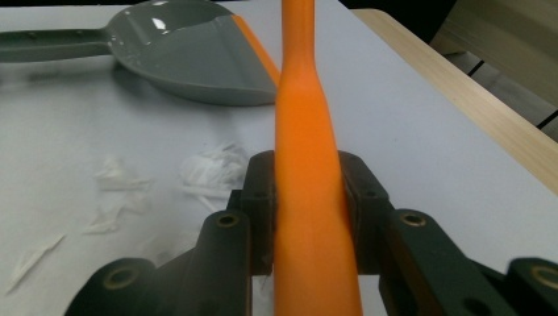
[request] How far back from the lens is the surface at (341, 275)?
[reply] 0.070 m.
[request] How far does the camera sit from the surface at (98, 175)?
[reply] 0.195 m.
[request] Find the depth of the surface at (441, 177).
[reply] 0.225 m.
